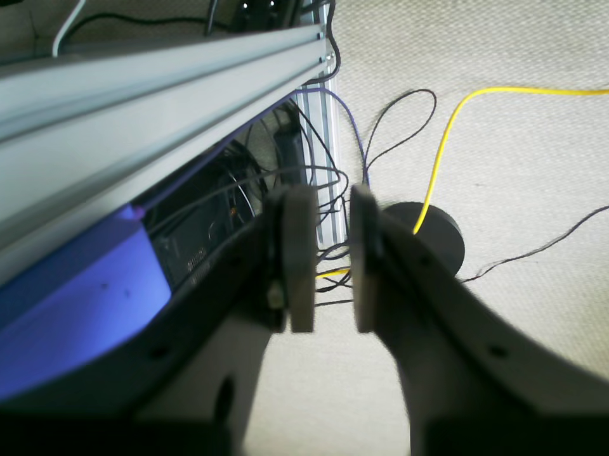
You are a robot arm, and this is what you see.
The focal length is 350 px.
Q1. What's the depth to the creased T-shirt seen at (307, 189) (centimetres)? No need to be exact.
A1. I don't see any creased T-shirt in this image.

Q2. Where in the image can you see an aluminium rail?
A2. (114, 95)

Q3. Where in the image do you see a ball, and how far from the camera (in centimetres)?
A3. There isn't a ball in this view.

Q4. what depth is the spot at (280, 429) at
(Unit: centimetres) No need to be exact.
A4. Roughly 129 cm.

